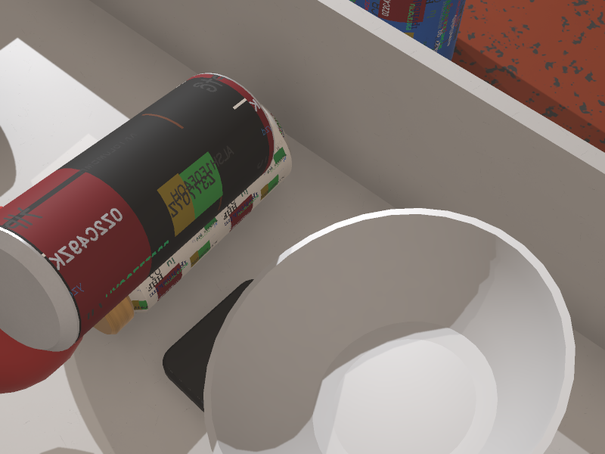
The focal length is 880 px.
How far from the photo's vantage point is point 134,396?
0.429 metres

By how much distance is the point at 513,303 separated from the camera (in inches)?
12.93

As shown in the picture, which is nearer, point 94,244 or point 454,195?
point 94,244

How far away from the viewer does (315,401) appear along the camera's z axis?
35.1 centimetres

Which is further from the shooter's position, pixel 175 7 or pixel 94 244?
pixel 175 7

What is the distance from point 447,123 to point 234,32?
138mm

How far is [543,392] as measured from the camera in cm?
30.2

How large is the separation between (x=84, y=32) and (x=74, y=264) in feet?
0.986

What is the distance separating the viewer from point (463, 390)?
333 mm

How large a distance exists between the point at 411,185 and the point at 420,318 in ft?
0.398

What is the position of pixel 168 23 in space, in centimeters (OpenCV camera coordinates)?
(-7.9, -12.0, 52.0)

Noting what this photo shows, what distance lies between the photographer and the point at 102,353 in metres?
0.441

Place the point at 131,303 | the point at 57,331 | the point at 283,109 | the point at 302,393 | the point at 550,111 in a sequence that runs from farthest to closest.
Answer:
the point at 550,111 → the point at 283,109 → the point at 131,303 → the point at 302,393 → the point at 57,331

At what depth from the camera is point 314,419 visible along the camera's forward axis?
13.64 inches

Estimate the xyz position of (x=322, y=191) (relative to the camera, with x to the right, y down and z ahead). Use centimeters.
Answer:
(1.1, -2.0, 49.4)

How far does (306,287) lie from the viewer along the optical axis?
1.186 feet

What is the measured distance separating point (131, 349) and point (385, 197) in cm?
16.0
